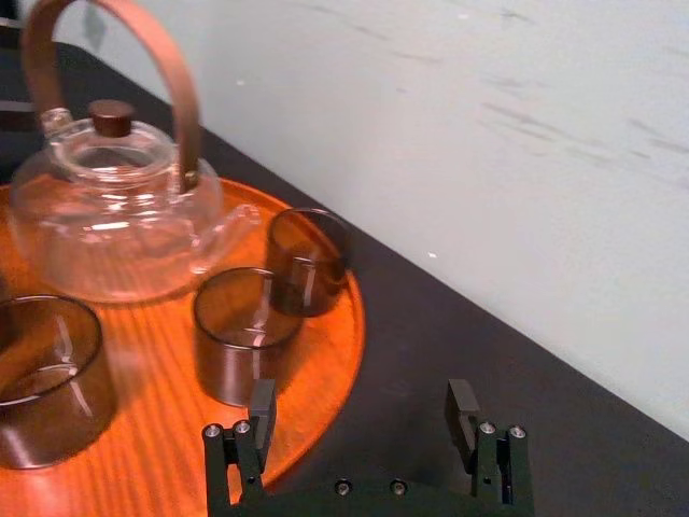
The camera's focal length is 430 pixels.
Let me check the distance from the point at (411, 374) to the point at (101, 368). (in metres)
Answer: 0.203m
Next: depth of the point at (552, 35) minus depth of the point at (221, 493). (in metres)
Answer: 0.154m
The point at (661, 145) or the point at (101, 368), farther from camera?
Answer: the point at (661, 145)
Hey, which is nearer the camera, the point at (494, 387) or the point at (241, 444)?
Answer: the point at (241, 444)
Can you tell how far the point at (411, 374) is from the camera? (in metres)
Answer: 0.316m
